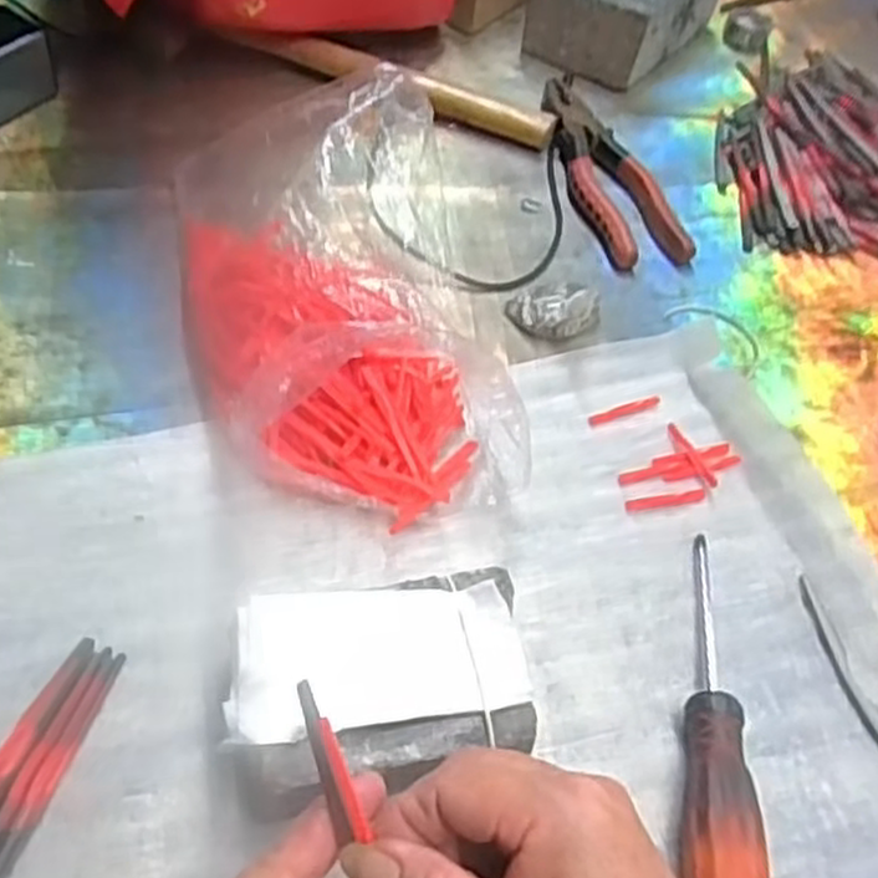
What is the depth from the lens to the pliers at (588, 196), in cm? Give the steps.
Edge pixels: (552, 77), (674, 267)
Real size across the line of sight ≈ 16.0 cm
Apparent size = √((674 - 552)² + (267 - 77)²) = 226 px
Focal length ≈ 930 px
Distance from the camera = focal length × real size / apparent size = 930 × 16.0 / 226 = 65.8 cm
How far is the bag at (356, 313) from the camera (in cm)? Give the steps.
Edge pixels: (279, 103), (410, 527)
Real size across the line of sight ≈ 24.9 cm
Apparent size = √((410 - 279)² + (527 - 103)²) = 444 px
Distance from the camera = focal length × real size / apparent size = 930 × 24.9 / 444 = 52.2 cm
